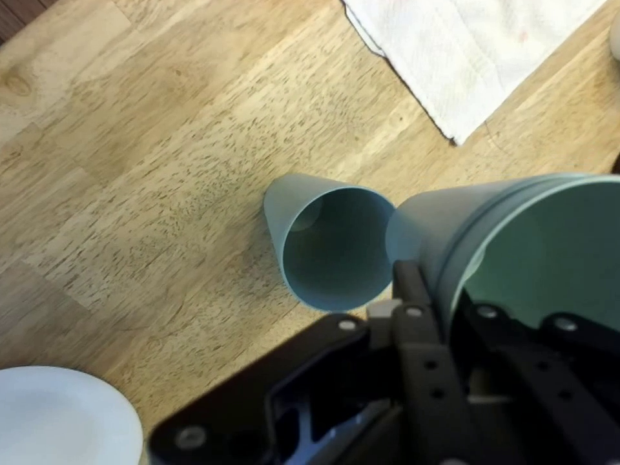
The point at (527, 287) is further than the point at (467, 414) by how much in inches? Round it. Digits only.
6
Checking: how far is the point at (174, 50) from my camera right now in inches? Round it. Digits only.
14
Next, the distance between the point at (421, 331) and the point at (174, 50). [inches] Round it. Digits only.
13
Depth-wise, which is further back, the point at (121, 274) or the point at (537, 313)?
point at (121, 274)
